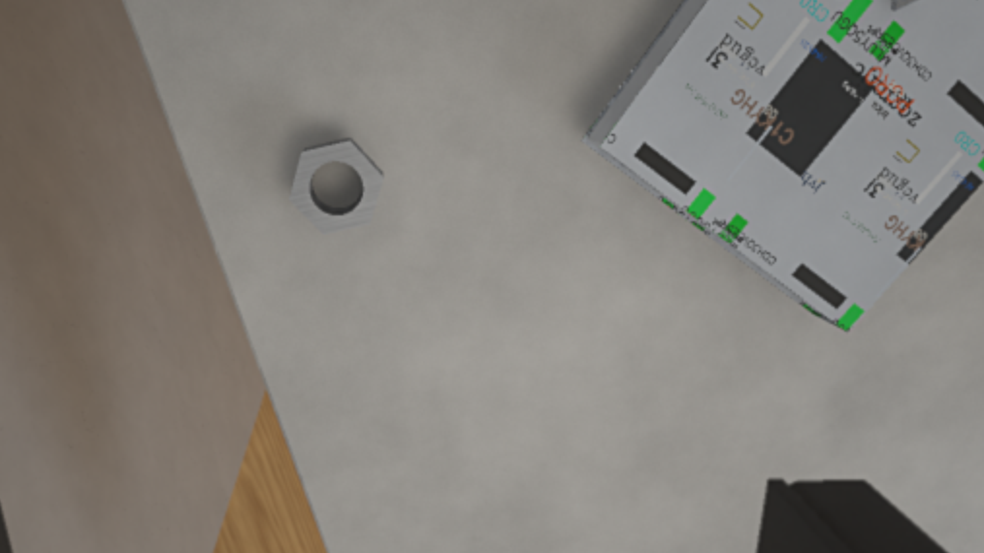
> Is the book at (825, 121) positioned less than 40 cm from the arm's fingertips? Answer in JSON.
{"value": true}
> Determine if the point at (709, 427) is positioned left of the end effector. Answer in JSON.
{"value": false}
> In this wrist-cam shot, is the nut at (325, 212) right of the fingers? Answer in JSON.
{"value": false}
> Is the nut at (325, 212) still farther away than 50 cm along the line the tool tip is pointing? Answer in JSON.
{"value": false}
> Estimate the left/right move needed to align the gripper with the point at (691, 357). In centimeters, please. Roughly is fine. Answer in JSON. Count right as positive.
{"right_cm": 16}
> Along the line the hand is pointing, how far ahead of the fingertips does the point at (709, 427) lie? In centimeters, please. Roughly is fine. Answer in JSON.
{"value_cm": 27}
